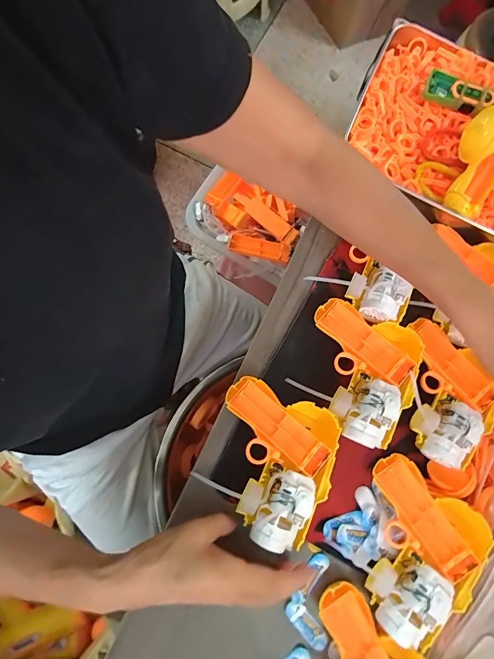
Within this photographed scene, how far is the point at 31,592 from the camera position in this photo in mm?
271

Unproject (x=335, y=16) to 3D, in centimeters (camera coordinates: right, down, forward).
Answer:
(34.4, -119.3, 129.2)

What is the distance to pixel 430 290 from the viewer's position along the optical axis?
0.282 m

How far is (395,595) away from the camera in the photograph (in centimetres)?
32.4

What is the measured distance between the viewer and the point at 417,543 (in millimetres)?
327

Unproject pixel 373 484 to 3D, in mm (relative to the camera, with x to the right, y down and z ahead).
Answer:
(138, 166, 364)

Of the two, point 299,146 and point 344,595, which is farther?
point 344,595

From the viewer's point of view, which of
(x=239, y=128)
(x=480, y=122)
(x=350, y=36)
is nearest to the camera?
(x=239, y=128)

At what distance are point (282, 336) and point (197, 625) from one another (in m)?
0.308

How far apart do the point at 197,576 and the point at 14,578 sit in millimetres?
138

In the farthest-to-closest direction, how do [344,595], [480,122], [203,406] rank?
[203,406] → [480,122] → [344,595]

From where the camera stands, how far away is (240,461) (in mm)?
347

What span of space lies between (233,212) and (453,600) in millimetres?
639

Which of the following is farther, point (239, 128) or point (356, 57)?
point (356, 57)

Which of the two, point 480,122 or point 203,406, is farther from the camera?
point 203,406

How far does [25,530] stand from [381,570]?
327 millimetres

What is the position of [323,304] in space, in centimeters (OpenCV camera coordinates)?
(9.1, -3.0, 39.2)

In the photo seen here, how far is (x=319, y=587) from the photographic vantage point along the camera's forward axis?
0.341 meters

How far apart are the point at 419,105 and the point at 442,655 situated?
60.8 cm

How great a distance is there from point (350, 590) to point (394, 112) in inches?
20.92

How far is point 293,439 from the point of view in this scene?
0.346 meters

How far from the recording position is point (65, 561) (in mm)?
278

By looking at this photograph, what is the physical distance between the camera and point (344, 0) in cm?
123.2
